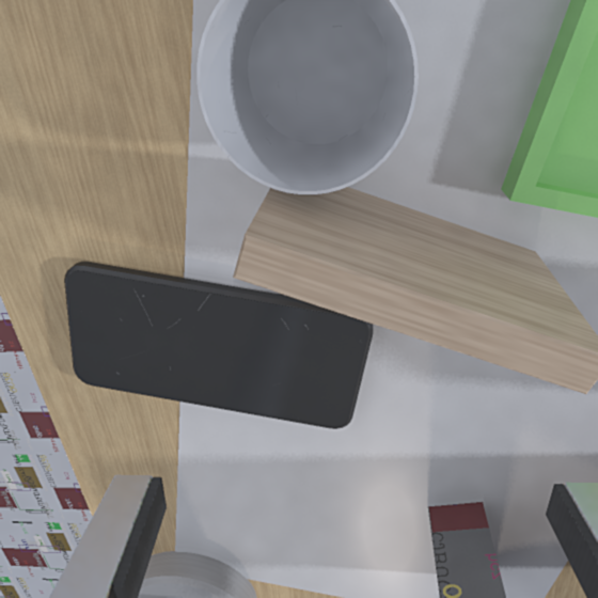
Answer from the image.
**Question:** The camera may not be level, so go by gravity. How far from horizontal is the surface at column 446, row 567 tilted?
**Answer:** 90 deg

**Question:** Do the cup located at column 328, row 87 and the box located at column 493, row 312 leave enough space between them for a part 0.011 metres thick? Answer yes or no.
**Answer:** No

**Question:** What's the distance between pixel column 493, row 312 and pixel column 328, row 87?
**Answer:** 0.102 metres

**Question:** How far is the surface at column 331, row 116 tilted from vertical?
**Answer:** 90 deg

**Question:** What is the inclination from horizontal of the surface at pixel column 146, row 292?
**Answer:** 0 deg

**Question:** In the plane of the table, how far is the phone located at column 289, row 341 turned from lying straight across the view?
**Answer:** 8 deg

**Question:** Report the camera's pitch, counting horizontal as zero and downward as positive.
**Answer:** 61 deg

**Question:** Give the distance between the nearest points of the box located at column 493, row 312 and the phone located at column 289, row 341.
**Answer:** 0.037 metres

